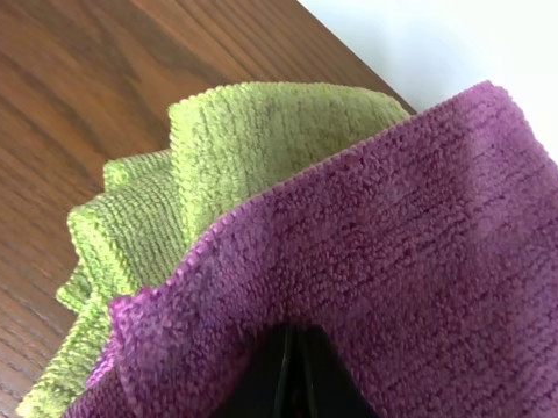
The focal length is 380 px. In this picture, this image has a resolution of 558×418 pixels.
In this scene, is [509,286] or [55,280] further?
[55,280]

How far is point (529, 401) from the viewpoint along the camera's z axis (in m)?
0.10

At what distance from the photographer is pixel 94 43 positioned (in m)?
0.18

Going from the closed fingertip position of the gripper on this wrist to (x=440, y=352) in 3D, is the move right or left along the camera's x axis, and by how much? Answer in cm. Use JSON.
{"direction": "right", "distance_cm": 3.8}

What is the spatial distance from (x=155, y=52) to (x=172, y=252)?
0.12 metres

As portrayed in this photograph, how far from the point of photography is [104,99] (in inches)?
7.00

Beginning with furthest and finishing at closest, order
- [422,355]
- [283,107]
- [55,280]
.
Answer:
[55,280], [283,107], [422,355]

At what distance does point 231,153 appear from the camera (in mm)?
118

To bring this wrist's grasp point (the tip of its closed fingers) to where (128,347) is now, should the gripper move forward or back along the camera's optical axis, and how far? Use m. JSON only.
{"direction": "back", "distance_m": 0.018}

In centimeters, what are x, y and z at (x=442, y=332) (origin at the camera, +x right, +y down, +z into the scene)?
(4.1, 3.1, 9.4)

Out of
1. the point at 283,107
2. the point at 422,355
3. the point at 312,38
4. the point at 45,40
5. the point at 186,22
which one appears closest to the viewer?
the point at 422,355

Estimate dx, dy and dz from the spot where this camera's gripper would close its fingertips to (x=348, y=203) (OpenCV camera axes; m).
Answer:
(0.015, -0.035, 0.000)

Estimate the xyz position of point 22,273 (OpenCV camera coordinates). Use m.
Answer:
(-0.102, 0.026, 0.153)

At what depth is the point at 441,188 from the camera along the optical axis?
102 mm

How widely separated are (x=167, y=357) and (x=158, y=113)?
0.14 m

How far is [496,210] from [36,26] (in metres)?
0.21

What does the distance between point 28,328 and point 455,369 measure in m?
0.15

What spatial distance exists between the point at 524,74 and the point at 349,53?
4.06 inches

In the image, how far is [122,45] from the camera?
0.610 ft

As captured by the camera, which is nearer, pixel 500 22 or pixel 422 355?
pixel 422 355

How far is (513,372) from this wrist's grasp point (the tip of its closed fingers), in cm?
5.9

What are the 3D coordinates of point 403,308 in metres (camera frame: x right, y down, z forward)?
(0.031, 0.025, 0.093)

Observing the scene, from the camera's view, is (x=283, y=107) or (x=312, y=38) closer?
(x=283, y=107)

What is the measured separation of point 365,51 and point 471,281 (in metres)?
0.18

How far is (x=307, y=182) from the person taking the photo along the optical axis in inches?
3.72

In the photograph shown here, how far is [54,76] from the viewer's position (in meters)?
0.17

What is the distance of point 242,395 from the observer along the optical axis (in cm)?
6.1
